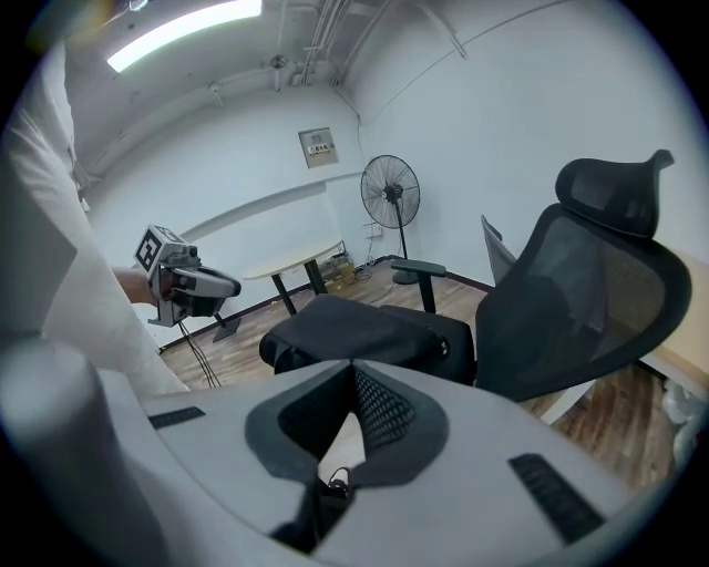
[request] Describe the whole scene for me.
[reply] A wide-angle view from a gripper shows a black mesh office chair with a dark fabric item on its seat. A person in light clothing on the left holds another gripper device with a black-and-white marker on it. Behind them are a table, a standing fan and white walls, with a bright light on the ceiling.
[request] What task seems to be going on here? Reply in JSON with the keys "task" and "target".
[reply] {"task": "handling a black fabric item with hand-held grippers", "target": "black item on the office chair seat"}
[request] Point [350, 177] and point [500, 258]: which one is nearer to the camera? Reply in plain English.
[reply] Point [500, 258], it seems.
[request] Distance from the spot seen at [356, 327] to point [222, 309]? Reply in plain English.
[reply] Best guess: 279 cm.
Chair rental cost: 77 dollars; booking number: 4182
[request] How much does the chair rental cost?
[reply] The chair rental costs 77 dollars.
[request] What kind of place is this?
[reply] A white-walled room with wood-look flooring
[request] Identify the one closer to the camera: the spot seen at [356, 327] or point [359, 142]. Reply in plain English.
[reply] Should be the spot seen at [356, 327].
